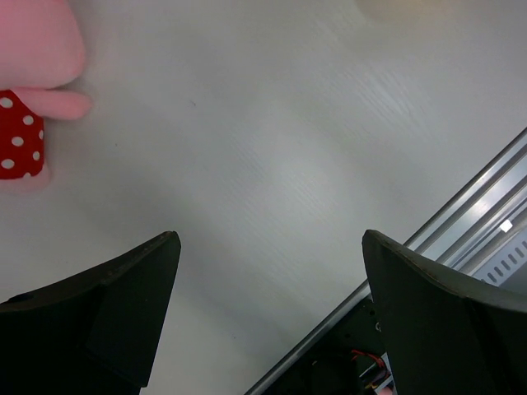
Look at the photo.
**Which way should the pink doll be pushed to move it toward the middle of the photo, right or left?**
right

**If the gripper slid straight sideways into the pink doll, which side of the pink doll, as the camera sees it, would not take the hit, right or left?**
left

